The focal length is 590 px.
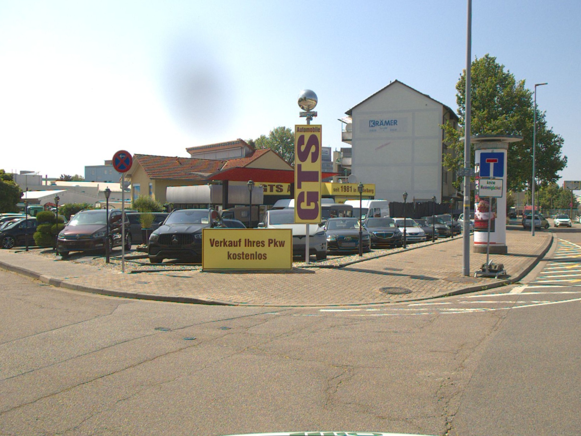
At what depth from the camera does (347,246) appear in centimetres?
2275

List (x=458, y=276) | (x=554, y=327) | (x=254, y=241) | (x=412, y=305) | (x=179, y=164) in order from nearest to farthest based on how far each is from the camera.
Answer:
1. (x=554, y=327)
2. (x=412, y=305)
3. (x=458, y=276)
4. (x=254, y=241)
5. (x=179, y=164)

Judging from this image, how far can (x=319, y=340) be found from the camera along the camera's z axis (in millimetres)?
7738

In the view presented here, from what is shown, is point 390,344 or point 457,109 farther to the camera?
point 457,109

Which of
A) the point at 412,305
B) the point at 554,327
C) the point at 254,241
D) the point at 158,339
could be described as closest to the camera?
the point at 158,339

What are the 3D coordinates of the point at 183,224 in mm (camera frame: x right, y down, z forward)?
(-3422, 189, 18781)

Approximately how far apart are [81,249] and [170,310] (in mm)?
12092

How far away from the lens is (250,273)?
15.0 metres

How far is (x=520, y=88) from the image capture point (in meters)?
62.1

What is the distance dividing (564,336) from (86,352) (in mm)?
6019

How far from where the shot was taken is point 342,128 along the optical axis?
66.6 meters

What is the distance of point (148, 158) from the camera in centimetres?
5549

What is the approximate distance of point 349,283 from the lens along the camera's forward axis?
1355 centimetres

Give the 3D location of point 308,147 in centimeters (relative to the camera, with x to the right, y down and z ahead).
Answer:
(51, -186, 1616)

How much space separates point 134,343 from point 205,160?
53024 mm

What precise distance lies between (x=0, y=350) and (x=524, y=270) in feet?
43.9

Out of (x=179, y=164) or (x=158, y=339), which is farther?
(x=179, y=164)

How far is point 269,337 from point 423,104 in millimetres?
58282

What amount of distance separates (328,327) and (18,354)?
4.16m

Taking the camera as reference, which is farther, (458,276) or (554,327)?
(458,276)

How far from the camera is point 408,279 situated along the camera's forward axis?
13776 millimetres

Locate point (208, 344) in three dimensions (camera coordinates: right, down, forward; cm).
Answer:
(-103, 152, 743)

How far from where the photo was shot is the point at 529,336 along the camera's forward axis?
25.0 feet
